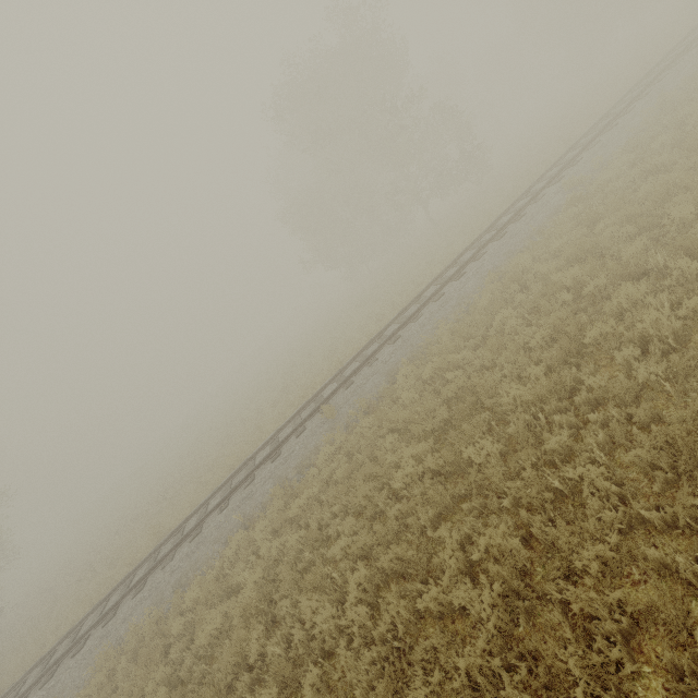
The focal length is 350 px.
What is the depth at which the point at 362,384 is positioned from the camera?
488 inches

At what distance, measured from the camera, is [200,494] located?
17.0 m

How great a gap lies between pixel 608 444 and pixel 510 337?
154 inches

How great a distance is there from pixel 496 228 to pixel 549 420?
475 inches

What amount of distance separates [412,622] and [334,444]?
5.80 meters

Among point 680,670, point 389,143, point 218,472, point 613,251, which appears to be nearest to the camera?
point 680,670

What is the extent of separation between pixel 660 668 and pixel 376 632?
9.96 ft

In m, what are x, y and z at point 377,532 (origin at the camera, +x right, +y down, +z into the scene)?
(0.51, 3.27, 6.20)

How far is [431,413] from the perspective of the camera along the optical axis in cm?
803

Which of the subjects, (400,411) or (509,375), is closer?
(509,375)

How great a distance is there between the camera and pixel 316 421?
40.8 feet

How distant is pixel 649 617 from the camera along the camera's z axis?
3.30 m

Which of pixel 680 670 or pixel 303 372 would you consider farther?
pixel 303 372

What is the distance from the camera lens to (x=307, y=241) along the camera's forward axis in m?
34.7

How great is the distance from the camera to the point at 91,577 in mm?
18875

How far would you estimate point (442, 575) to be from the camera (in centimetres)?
486

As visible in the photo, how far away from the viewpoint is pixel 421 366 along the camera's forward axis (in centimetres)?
1055

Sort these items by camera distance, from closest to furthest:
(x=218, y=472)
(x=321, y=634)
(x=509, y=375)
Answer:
(x=321, y=634)
(x=509, y=375)
(x=218, y=472)

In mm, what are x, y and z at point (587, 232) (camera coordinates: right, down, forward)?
(6817, -3323, 9984)

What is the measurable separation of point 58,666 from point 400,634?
14087mm

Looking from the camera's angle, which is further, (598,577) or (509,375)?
(509,375)
